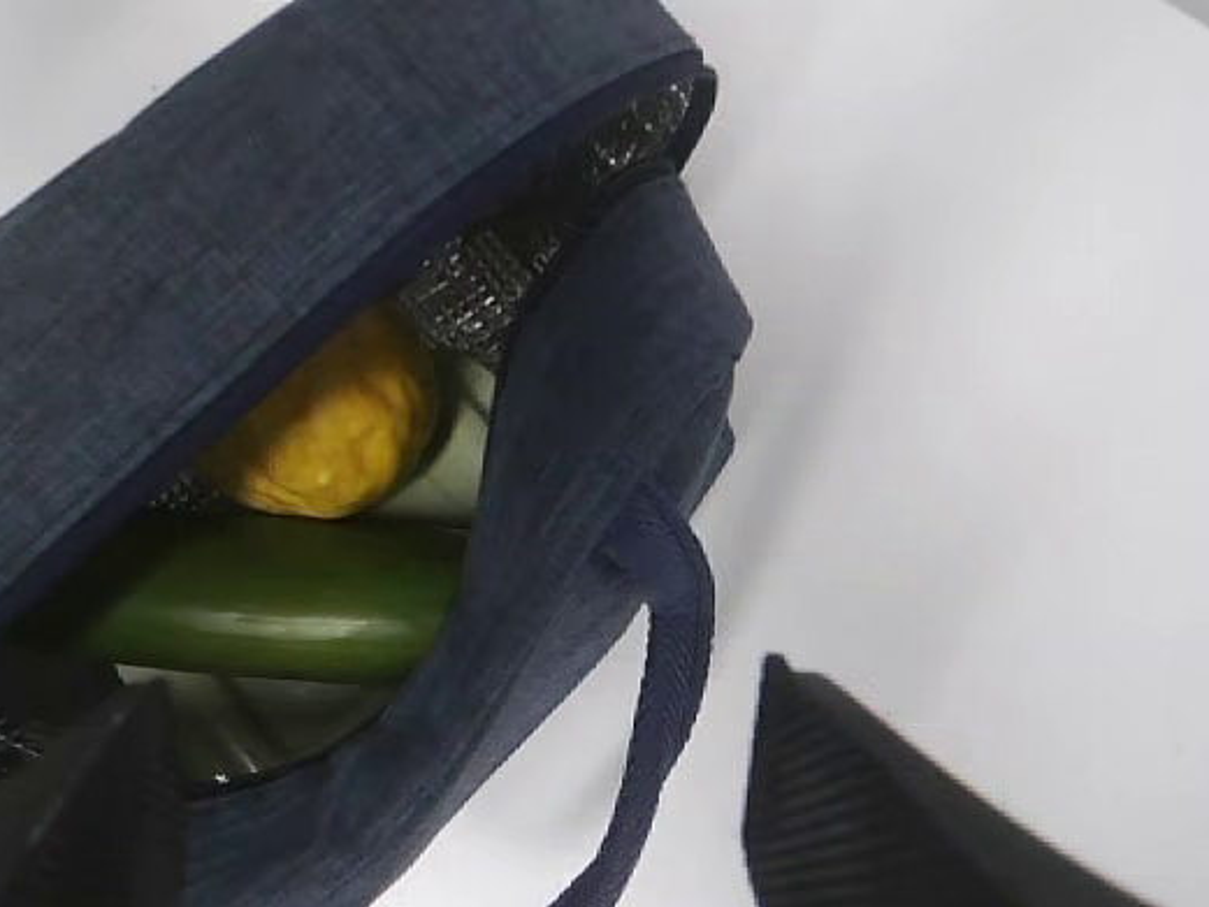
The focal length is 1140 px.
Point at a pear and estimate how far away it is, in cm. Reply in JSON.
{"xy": [328, 427], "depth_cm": 26.9}
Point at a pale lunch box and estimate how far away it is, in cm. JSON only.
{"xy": [244, 722], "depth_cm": 29.1}
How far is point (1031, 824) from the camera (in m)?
0.367
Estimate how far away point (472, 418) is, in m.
0.304
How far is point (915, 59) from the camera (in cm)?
40.6
